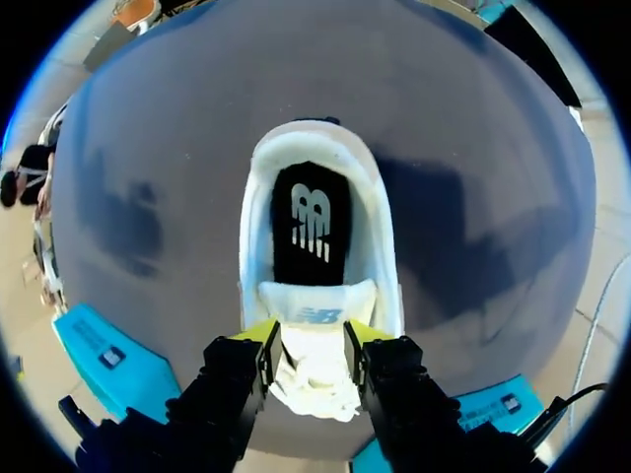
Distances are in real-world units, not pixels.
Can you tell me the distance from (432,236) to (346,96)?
161 millimetres

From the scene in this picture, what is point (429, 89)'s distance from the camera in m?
0.152

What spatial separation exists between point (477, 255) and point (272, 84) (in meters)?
0.290

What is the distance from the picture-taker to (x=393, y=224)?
0.610 ft

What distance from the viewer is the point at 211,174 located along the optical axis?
0.188m

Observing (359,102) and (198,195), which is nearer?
(359,102)

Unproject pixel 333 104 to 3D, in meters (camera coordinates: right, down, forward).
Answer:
(0.019, -0.129, 0.167)

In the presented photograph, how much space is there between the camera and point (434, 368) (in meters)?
0.219

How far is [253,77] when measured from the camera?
0.163 meters

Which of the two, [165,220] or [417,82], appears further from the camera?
[165,220]

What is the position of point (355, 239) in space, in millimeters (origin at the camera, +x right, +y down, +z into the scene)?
(29, -1, 143)

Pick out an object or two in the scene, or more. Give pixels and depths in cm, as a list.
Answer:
- insole (311,222): 15.2 cm
- shoe (258,227): 11.9 cm

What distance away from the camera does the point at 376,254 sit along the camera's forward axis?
11.0cm

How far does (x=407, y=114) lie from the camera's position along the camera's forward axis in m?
0.162

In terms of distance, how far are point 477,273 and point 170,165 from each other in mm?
382

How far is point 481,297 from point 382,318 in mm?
197

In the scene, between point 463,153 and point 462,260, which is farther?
point 462,260

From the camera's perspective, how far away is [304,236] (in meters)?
0.155
